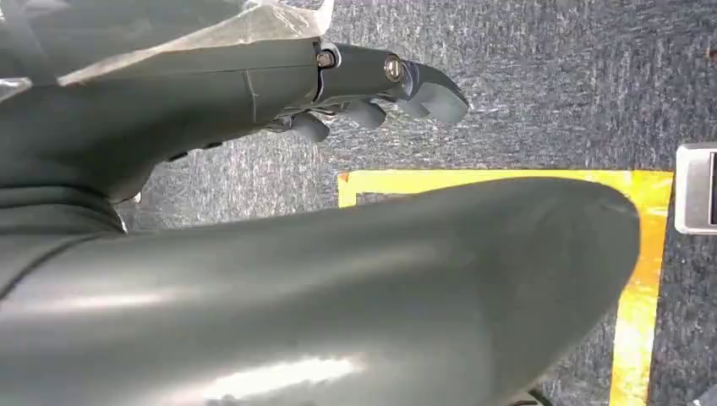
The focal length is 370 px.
> Distance of the spot at pixel x=643, y=123 from the lens?
[A] 19.2 inches
[B] 40.1 inches
A
> Between the spot at pixel x=700, y=174 and the spot at pixel x=517, y=101, which is at greater depth?
[A] the spot at pixel x=700, y=174
[B] the spot at pixel x=517, y=101
B
> Which one is deeper in the image, the spot at pixel x=635, y=90 or the spot at pixel x=500, y=52?
[A] the spot at pixel x=635, y=90
[B] the spot at pixel x=500, y=52
B
> I'd like to know the distance between the spot at pixel x=645, y=261 and the spot at pixel x=635, y=90.
[A] 9.2 inches
[B] 15.3 inches
[C] 5.6 inches
A
> Between the spot at pixel x=500, y=52 and the spot at pixel x=516, y=148, what's the distance?
[A] 19.7 inches
[B] 35.4 inches
[C] 10.9 inches
[D] 6.1 inches
D
> What is the direct line distance between the spot at pixel x=643, y=123 and the spot at pixel x=700, y=174?
[A] 3.6 inches
[B] 6.9 inches
[C] 13.2 inches
A
> Distance of the spot at pixel x=645, y=261 from the lens?
[A] 11.6 inches
[B] 33.1 inches
[C] 19.6 inches
[D] 55.9 inches
C
